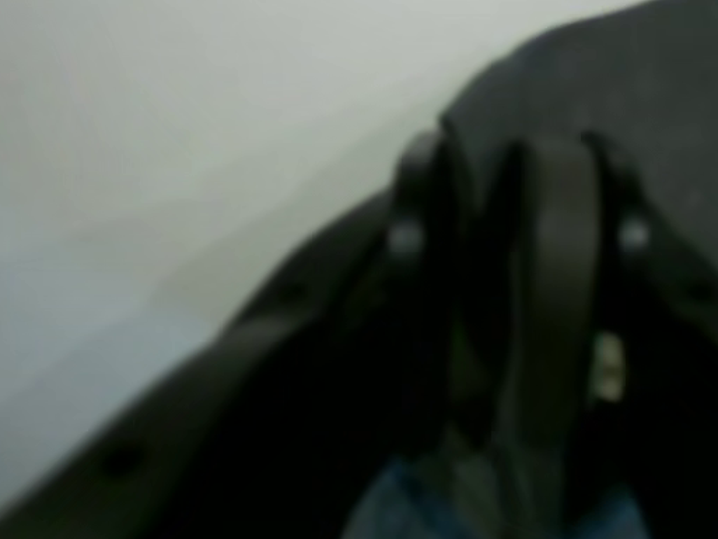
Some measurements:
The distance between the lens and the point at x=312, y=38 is 0.121 m.
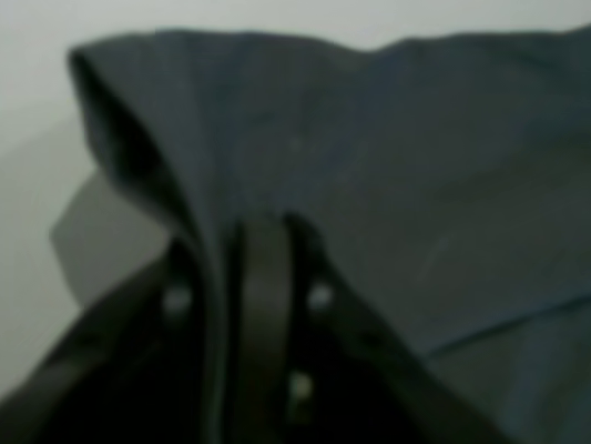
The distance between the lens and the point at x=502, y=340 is 0.150 m.
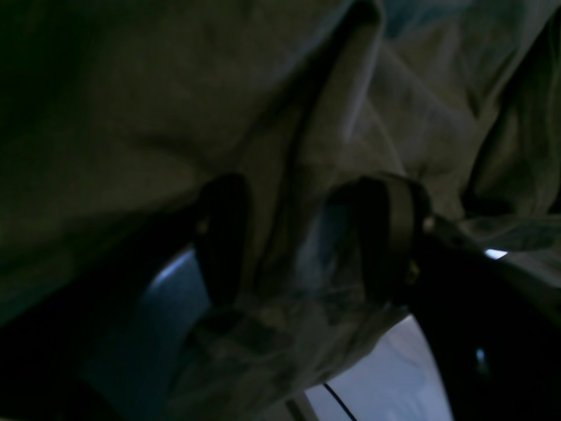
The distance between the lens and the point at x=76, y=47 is 0.073 m.
